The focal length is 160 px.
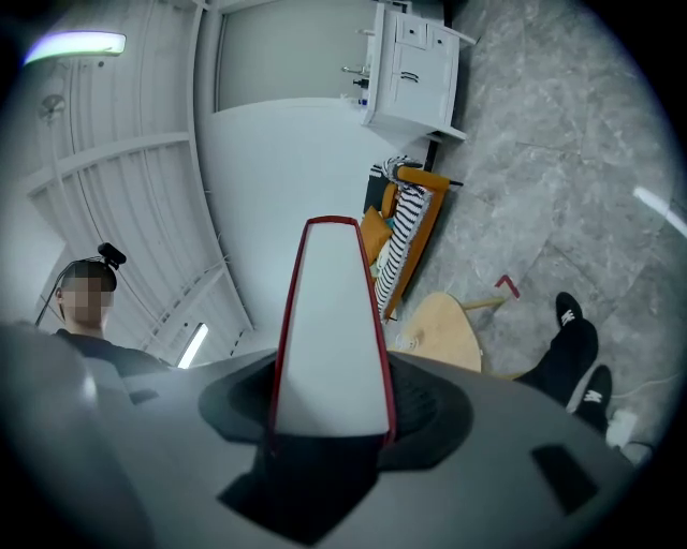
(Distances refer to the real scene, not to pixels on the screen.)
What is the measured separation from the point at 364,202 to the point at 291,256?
1.240m

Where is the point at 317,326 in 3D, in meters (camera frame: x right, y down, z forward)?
(-0.011, 0.030, 0.094)

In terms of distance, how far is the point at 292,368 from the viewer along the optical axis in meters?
0.077

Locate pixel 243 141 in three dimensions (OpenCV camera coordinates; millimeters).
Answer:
(-1014, -1478, 1318)

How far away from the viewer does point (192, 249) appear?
181.5 cm

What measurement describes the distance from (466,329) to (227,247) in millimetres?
2850

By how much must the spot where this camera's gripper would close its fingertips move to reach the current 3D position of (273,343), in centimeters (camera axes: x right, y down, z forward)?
(-141.5, 147.1, 327.9)

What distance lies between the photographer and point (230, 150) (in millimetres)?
1376

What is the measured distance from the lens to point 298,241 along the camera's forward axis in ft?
6.907

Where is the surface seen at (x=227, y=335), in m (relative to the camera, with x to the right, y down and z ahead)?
(-2.222, 1.200, 2.843)

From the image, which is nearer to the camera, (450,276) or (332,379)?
(332,379)

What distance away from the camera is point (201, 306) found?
82.28 inches

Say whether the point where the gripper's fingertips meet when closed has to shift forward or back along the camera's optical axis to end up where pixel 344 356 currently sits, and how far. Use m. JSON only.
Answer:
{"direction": "back", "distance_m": 0.025}

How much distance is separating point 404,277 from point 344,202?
3.428 ft

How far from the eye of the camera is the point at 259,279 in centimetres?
260.9

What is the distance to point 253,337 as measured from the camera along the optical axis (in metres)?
3.446

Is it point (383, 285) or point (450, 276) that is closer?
point (450, 276)

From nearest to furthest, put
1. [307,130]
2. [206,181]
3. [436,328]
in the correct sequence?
[436,328], [307,130], [206,181]

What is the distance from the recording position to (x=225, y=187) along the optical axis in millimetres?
1653

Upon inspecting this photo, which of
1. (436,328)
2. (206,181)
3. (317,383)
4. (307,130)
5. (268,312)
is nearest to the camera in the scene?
(317,383)

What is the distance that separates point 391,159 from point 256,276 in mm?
2496

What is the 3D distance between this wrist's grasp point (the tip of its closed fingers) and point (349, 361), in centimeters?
3.1

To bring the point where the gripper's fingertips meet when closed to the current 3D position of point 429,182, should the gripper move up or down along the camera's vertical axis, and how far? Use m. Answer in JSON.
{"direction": "up", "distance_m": 0.693}

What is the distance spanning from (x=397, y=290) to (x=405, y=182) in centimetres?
98.0

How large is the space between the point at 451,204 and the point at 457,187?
0.149 meters

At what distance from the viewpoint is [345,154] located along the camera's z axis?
4.637 feet
